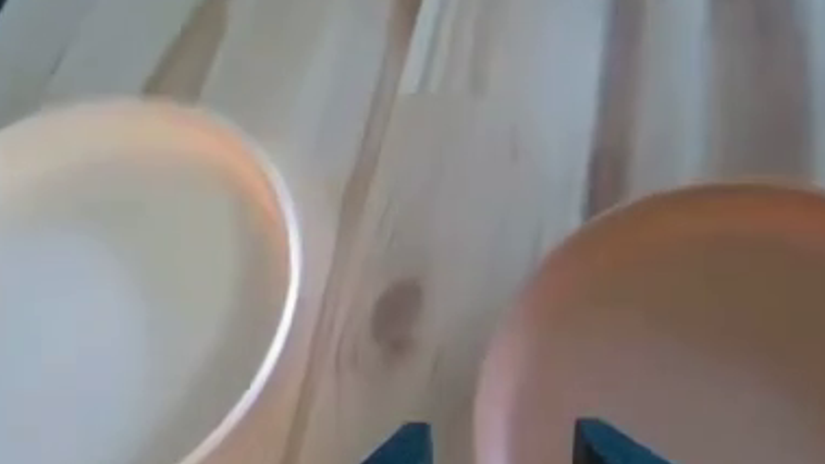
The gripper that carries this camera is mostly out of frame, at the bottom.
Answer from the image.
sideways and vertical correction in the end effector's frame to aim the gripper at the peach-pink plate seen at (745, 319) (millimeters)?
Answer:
It's 101 millimeters to the right and 30 millimeters down.
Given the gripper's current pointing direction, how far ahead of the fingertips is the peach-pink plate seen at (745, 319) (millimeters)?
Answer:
About 146 millimeters, forward only.
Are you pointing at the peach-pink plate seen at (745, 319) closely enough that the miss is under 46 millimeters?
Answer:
nope
